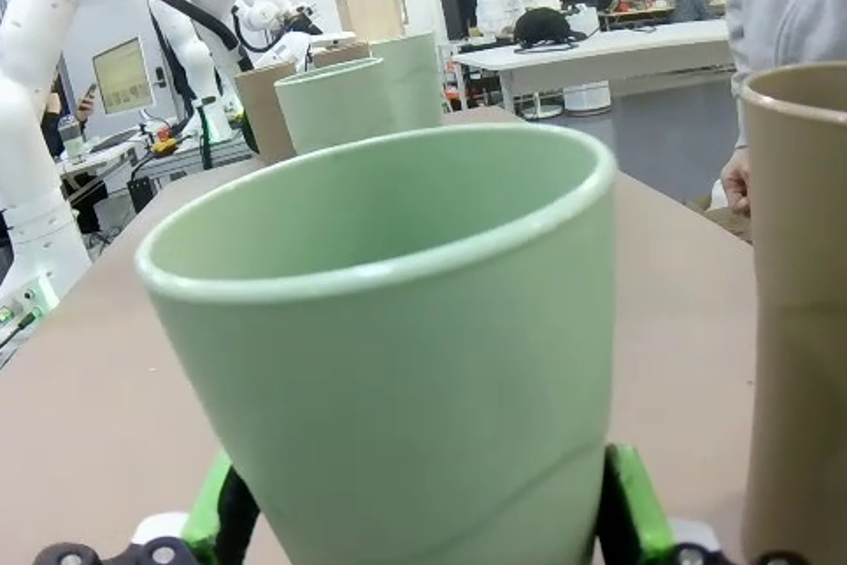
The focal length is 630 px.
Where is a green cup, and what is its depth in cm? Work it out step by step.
Pixel: (337, 104)
Endpoints: (285, 118), (387, 92)
Size in pixels = √((387 − 285)² + (118 − 92)²) = 105 px
Physical size ≈ 7.9 cm
Depth = focal length × physical size / size in pixels = 630 × 7.9 / 105 = 47.4 cm
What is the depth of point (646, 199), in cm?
53.3
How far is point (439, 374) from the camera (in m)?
0.07
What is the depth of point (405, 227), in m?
0.14
